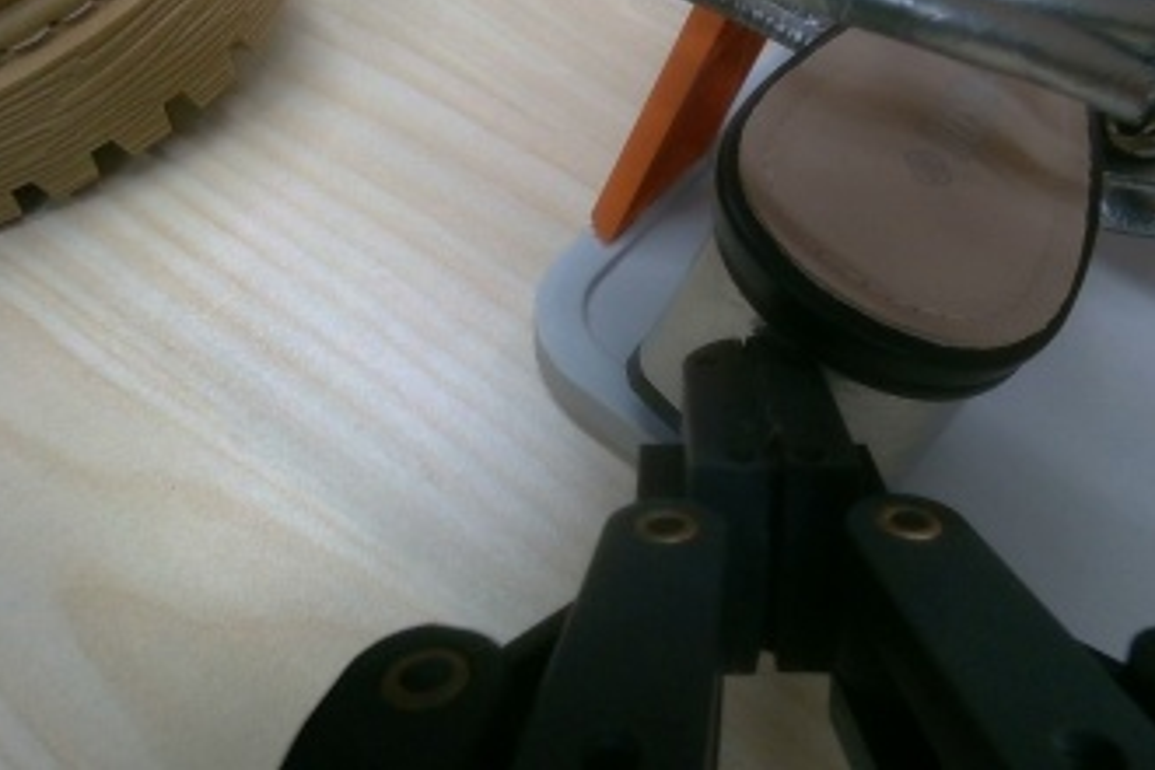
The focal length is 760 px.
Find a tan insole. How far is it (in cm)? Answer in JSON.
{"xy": [915, 159], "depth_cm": 9.5}
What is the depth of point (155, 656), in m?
0.12
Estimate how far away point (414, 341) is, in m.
0.15
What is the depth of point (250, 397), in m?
0.14
